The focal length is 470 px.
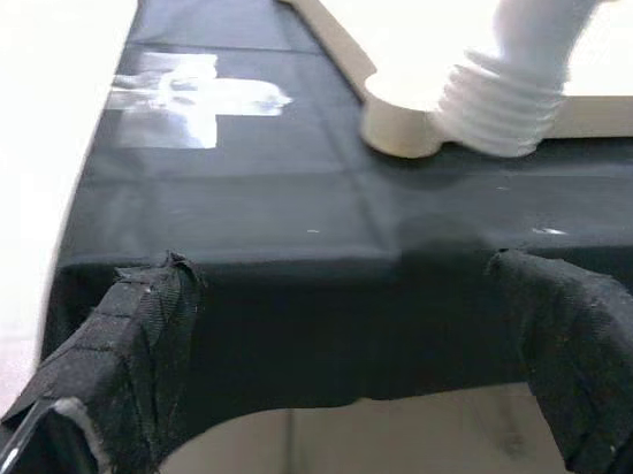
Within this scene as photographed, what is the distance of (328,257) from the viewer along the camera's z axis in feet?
0.710

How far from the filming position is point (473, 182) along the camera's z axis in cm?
28.4

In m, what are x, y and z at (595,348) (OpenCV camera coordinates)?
(0.042, 0.017, 0.071)

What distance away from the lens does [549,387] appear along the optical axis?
82 millimetres

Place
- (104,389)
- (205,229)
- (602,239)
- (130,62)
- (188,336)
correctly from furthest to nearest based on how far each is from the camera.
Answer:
(130,62) → (602,239) → (205,229) → (188,336) → (104,389)

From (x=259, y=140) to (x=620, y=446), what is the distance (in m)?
0.253

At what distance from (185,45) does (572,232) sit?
0.332 m

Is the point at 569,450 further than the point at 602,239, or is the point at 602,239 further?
the point at 602,239

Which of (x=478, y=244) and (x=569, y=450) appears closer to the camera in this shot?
(x=569, y=450)

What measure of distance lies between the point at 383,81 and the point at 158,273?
0.249 metres

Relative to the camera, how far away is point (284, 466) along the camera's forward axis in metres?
0.801

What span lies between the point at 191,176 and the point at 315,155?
0.077 m

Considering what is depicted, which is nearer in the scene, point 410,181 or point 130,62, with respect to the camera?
point 410,181

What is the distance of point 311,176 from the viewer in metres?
0.265

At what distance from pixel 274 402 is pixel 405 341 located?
0.242 feet

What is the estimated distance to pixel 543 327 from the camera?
85mm

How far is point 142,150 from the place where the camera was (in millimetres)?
265

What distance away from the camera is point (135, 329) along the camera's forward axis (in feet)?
0.234

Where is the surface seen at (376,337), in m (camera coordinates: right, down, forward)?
(0.030, 0.050, 0.231)

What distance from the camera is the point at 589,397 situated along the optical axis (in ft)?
0.235

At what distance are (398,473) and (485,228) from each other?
0.696 meters

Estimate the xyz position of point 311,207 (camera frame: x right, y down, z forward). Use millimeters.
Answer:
(-3, -15, 243)

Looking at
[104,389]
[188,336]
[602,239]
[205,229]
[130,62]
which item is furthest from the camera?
[130,62]
